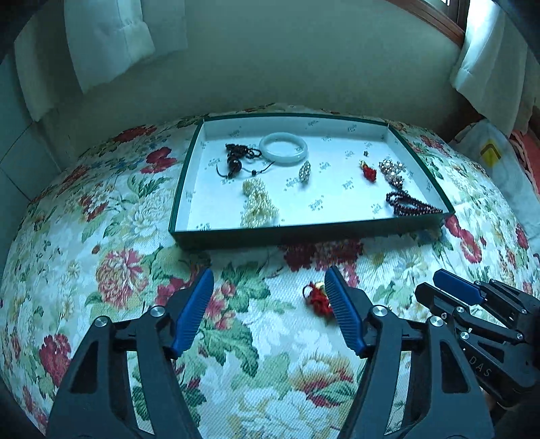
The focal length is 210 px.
Need depth of the point at x=286, y=199 from the camera. I need it in centimeters. Return JSON.
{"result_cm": 23.5}
Okay, the point at x=431, y=235 versus the point at x=362, y=362: which one's closer to the camera? Return JSON.
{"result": "point at x=362, y=362"}
If I'm looking through this camera, how far away is the point at x=219, y=110, in centimeters? Return JSON.
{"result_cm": 42.1}
